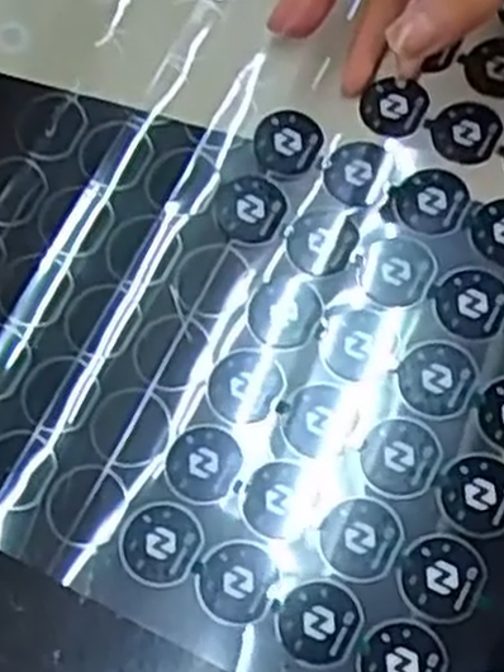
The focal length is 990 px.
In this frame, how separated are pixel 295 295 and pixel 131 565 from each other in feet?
0.339

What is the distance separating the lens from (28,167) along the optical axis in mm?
359

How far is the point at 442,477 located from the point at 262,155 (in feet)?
0.424

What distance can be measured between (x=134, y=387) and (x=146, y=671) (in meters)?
0.091

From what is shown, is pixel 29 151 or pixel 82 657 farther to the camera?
pixel 29 151

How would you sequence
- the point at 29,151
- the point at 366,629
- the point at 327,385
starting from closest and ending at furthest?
the point at 366,629
the point at 327,385
the point at 29,151

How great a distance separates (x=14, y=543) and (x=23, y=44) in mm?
188

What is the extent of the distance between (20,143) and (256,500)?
0.157 m

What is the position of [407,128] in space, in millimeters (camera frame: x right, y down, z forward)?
(54, -72, 355)

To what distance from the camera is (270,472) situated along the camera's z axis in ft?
1.022

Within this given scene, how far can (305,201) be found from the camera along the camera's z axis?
1.139 feet

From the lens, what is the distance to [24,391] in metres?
0.328

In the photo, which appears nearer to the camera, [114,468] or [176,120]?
[114,468]

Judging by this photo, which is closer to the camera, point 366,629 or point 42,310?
point 366,629

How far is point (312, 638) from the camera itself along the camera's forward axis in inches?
11.46

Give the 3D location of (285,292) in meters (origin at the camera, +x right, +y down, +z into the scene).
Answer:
(0.011, -0.014, 0.333)

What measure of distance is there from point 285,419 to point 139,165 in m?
0.108

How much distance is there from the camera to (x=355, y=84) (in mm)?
359

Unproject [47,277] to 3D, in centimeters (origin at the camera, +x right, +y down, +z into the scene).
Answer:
(-7.0, -1.9, 33.9)

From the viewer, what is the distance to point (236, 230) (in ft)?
1.129

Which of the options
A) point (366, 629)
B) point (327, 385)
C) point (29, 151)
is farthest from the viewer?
point (29, 151)

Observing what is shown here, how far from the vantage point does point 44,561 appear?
11.93 inches

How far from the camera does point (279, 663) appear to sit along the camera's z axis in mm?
289
